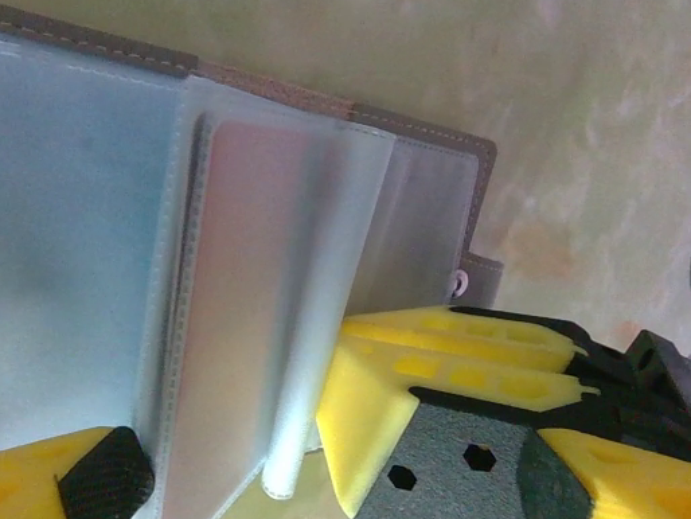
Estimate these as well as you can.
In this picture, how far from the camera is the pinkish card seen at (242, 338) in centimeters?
About 11.4 centimeters
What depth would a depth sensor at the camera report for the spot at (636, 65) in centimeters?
About 22.7 centimeters
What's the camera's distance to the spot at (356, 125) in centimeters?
About 14.0 centimeters
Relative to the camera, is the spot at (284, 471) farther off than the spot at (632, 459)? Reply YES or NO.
YES
